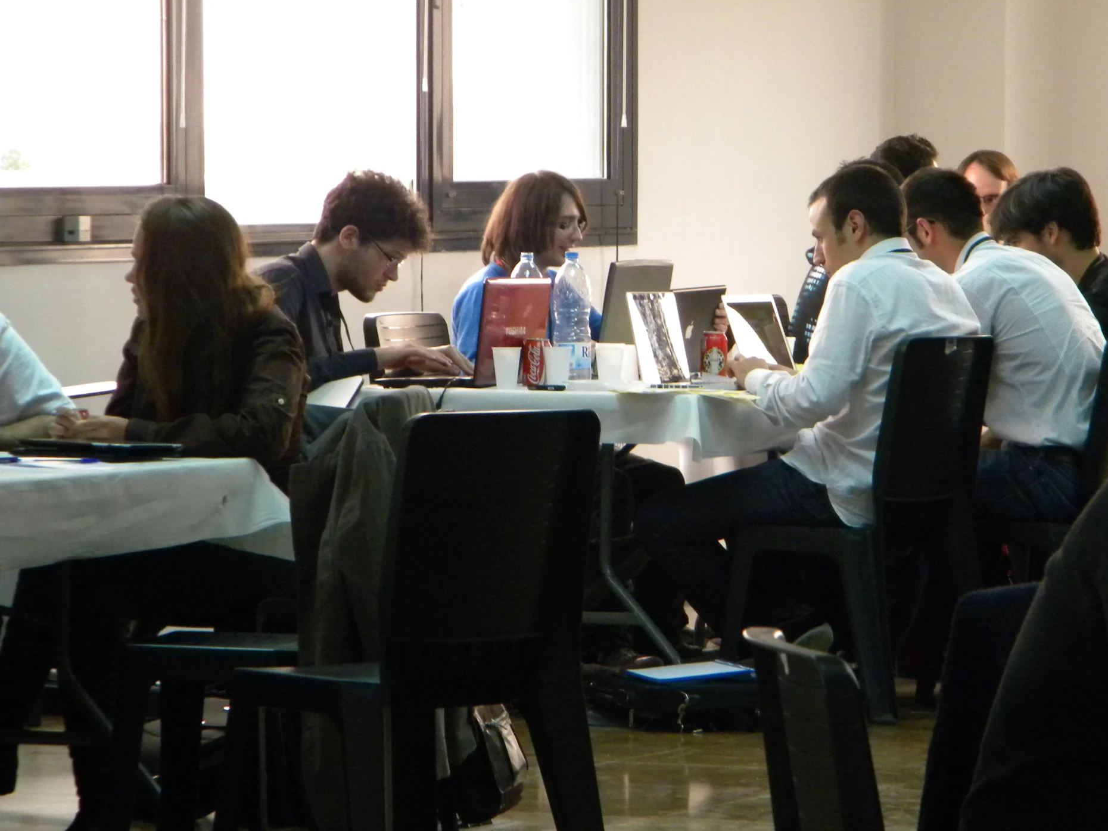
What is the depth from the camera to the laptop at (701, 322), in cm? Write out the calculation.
Opposite edges: (683, 288), (699, 371)
Actual size parallel to the image plane ≈ 20.2 cm
Apparent size = sqrt((699 - 683)^2 + (371 - 288)^2) = 85 px
Focal length ≈ 3750 px
Distance from the camera = focal length * actual size / apparent size = 3750 * 20.2 / 85 = 891.2 cm
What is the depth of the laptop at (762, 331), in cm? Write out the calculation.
Opposite edges: (724, 296), (791, 369)
Actual size parallel to the image plane ≈ 24.4 cm
Apparent size = sqrt((791 - 724)^2 + (369 - 296)^2) = 99 px
Distance from the camera = focal length * actual size / apparent size = 3750 * 24.4 / 99 = 924.2 cm
